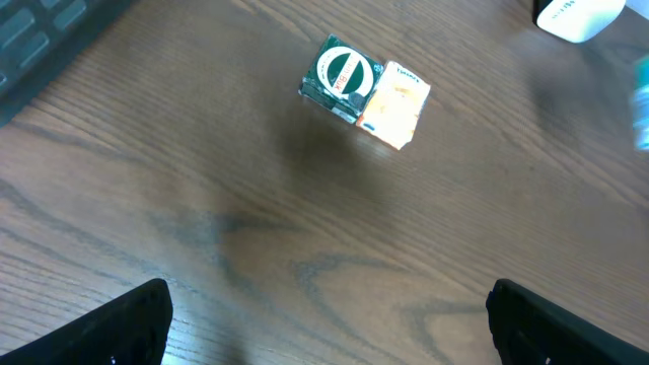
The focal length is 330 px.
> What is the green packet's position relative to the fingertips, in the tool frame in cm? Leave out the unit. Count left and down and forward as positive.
(-1.6, -2.7, +24.9)
